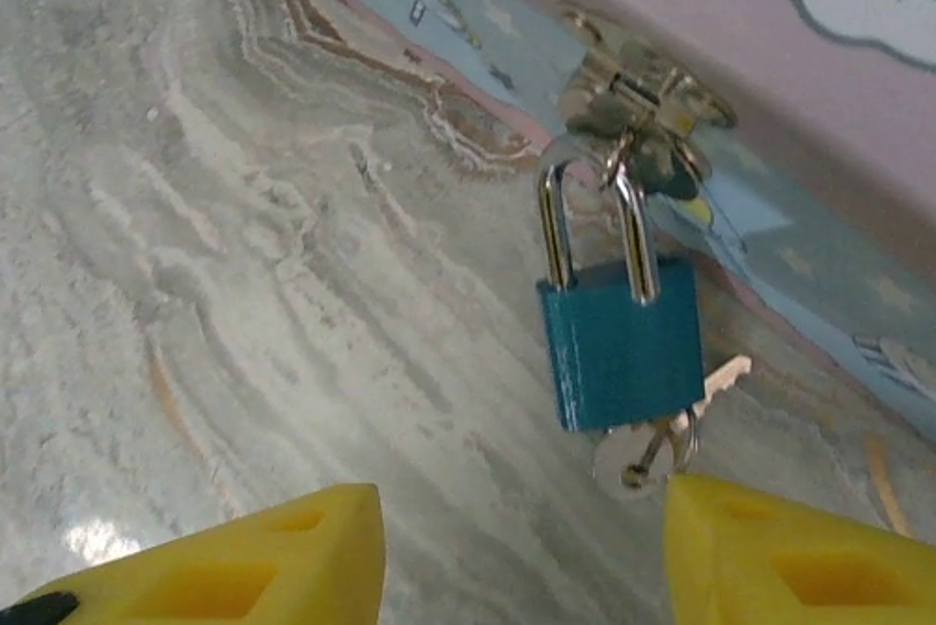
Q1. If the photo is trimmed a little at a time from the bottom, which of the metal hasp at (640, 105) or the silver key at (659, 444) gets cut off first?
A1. The silver key.

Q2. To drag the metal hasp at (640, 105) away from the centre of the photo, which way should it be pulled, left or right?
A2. Right.

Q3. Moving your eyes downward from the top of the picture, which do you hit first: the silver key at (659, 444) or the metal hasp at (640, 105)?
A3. The metal hasp.

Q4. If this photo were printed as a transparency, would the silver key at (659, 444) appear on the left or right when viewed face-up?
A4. Right.

